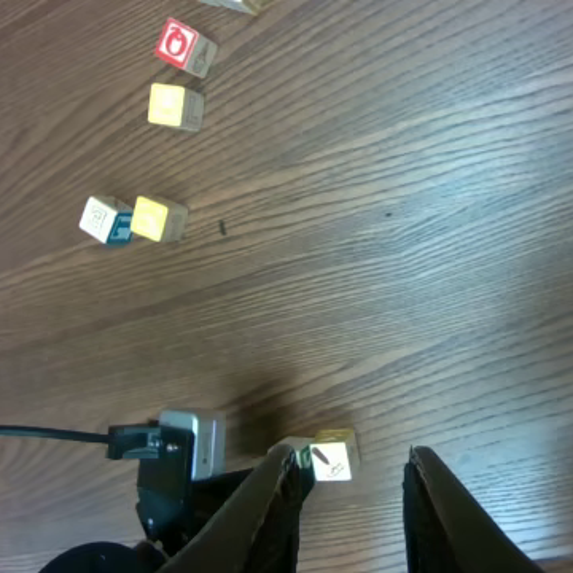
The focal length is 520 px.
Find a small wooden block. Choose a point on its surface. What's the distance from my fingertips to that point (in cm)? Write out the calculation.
Where the fingertips would meet: at (347, 474), depth: about 9.5 cm
Small wooden block: at (174, 102), depth: about 39.6 cm
Ahead = object depth - fingertip depth = 39.6 - 9.5 = 30.1 cm
Right of the fingertips: about -13.4 cm
Down from the fingertips: about -17.5 cm
Distance = sqrt(ahead^2 + right^2 + down^2) = sqrt(30.1^2 + (-13.4)^2 + (-17.5)^2) = 37.3 cm
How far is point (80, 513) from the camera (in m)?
0.52
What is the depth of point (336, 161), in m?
0.40
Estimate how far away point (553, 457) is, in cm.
38.0
